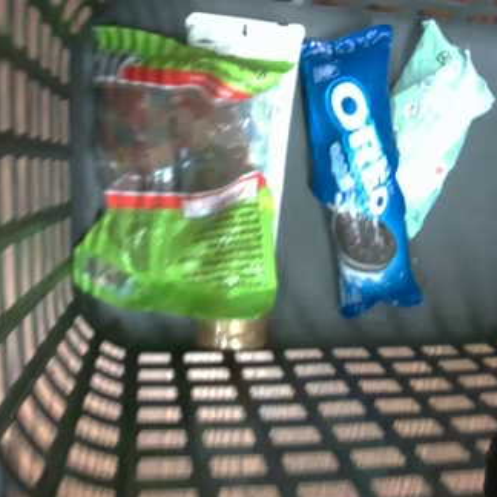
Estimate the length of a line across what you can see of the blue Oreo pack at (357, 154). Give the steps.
True span ≈ 18.2 cm
Edge pixels: (344, 38), (374, 306)
Apparent span = sqrt((374 - 344)^2 + (306 - 38)^2) = 270 px
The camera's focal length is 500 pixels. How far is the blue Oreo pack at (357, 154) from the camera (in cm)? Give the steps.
Depth = focal length * true span / apparent span = 500 * 18.2 / 270 = 33.7 cm
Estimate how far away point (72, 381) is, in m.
0.268
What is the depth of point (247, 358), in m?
0.346
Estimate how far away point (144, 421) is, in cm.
26.5
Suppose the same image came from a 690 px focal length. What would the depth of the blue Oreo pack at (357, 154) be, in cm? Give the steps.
Depth = focal length * true span / apparent span = 690 * 18.2 / 270 = 46.5 cm
